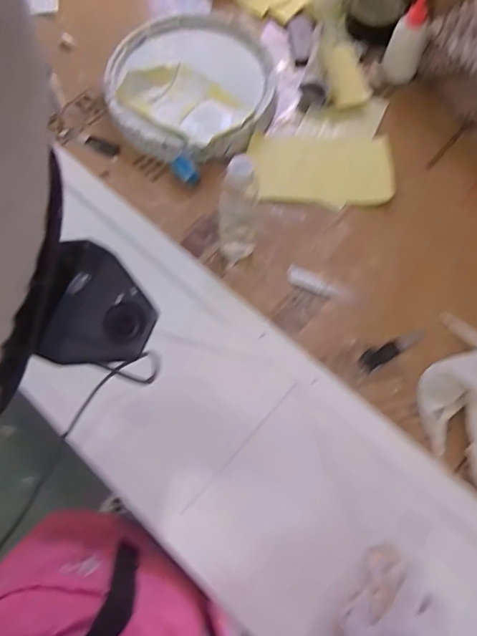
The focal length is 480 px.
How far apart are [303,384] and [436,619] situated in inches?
11.42

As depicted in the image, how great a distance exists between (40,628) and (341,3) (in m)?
1.007

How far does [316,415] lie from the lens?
2.053ft

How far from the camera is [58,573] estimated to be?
49.5 cm

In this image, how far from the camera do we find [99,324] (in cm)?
12.6

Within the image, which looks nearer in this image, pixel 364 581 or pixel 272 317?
pixel 364 581

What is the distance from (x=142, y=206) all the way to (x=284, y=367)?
33.2cm

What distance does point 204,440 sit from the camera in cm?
67.7

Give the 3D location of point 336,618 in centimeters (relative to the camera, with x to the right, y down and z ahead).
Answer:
(10.9, 33.2, 52.8)

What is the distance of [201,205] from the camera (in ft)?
2.499

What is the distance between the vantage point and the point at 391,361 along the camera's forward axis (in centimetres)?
66.0

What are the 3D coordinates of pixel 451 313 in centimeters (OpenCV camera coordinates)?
(30.3, -0.7, 67.9)

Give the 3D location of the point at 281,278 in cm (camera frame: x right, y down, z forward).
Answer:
(6.4, -5.8, 71.5)

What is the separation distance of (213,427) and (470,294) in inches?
16.26

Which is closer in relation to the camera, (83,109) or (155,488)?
(155,488)

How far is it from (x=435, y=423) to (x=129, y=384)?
40.4 centimetres

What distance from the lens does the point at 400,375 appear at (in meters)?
0.652

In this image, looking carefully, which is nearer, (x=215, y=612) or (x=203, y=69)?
(x=215, y=612)

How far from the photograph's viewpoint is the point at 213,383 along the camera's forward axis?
67.5 cm

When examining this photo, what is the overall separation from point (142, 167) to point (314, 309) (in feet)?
1.175

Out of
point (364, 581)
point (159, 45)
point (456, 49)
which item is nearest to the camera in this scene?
point (364, 581)

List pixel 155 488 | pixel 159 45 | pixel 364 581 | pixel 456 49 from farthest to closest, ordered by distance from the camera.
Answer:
1. pixel 159 45
2. pixel 456 49
3. pixel 155 488
4. pixel 364 581

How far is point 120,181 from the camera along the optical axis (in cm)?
75.8
